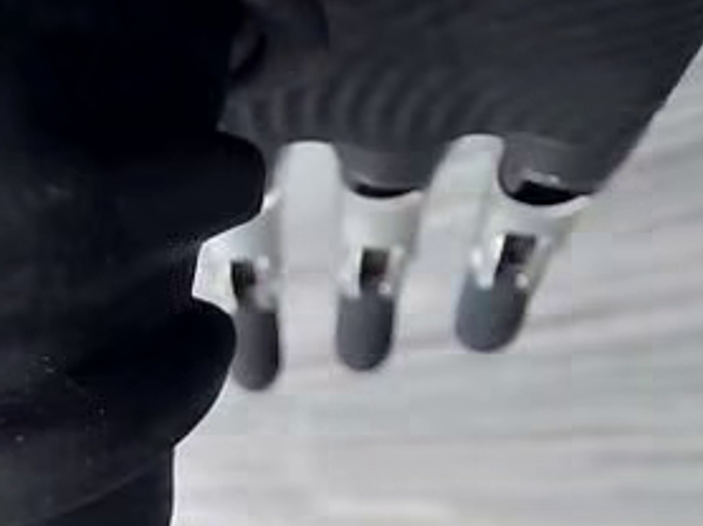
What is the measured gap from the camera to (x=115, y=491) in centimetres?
5.9

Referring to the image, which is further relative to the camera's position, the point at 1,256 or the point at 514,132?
the point at 514,132

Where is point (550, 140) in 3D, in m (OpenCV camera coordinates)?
(0.028, -0.016, 0.114)

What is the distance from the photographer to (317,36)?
0.253ft

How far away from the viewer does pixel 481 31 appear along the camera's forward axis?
0.086 m

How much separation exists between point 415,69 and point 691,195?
22.38 inches

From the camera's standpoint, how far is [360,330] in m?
0.168

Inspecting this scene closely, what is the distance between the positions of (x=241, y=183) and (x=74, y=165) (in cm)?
2.1

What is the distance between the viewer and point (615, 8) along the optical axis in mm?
85

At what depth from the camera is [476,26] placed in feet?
0.277

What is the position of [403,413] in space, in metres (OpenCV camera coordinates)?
(0.059, 0.167, 0.841)

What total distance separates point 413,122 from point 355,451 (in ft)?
2.742

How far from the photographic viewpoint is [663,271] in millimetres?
625

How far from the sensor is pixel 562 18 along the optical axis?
3.38 inches

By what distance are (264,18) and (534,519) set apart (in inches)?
29.65

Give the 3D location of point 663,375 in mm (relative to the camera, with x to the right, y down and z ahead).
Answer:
(257, 94, 636)

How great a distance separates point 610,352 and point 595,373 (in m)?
0.024

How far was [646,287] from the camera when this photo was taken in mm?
637

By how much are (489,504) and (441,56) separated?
2.477 feet
